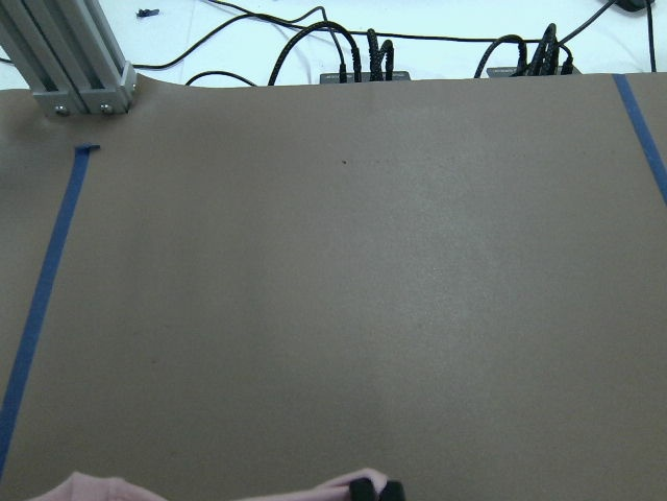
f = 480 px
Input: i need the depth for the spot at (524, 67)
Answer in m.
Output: 0.472
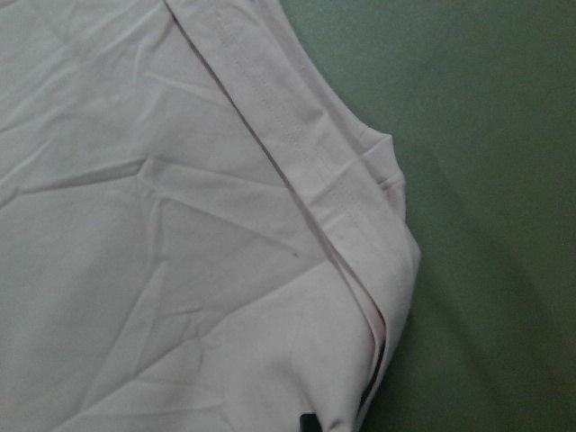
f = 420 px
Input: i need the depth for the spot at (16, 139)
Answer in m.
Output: 0.223
